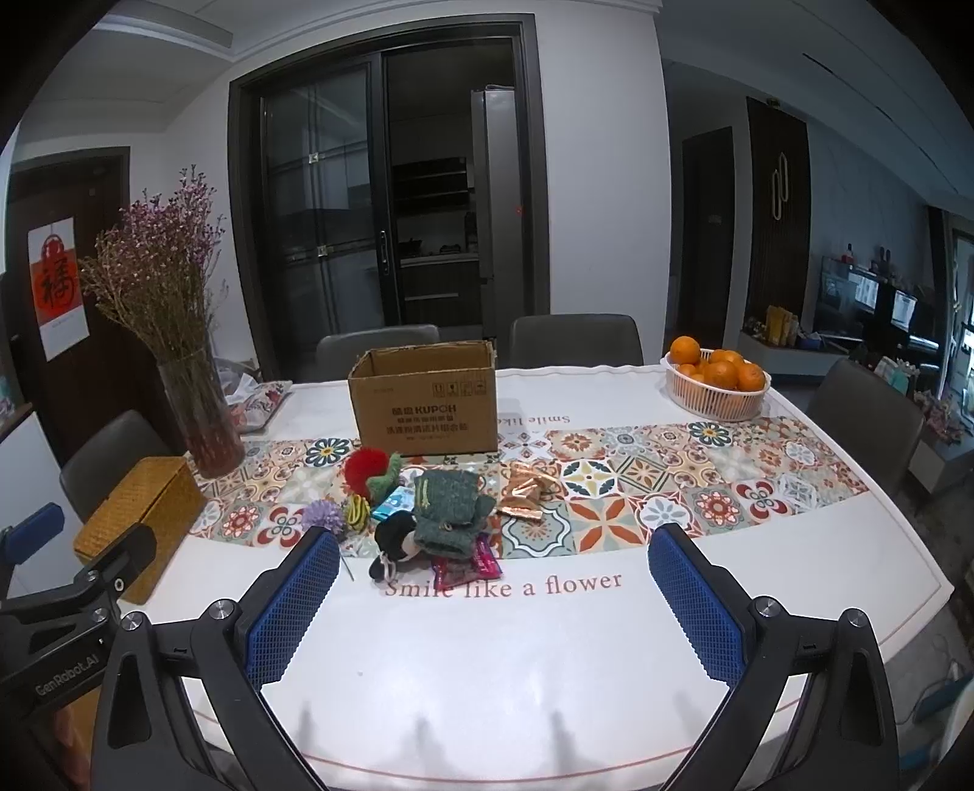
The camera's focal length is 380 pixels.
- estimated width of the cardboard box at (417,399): 8.9 inches
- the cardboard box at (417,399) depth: 22.3 inches
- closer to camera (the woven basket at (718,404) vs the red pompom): the red pompom
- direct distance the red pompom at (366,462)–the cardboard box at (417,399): 5.0 inches
